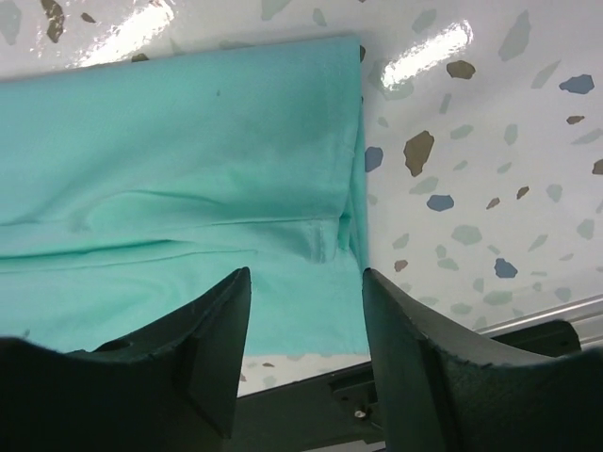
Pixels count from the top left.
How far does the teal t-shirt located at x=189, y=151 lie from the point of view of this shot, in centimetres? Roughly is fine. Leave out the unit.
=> 20
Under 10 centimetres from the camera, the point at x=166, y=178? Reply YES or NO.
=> NO
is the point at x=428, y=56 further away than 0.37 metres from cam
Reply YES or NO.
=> NO
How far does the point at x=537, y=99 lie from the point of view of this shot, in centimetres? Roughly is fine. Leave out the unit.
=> 18
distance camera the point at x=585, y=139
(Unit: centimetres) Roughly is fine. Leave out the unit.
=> 19
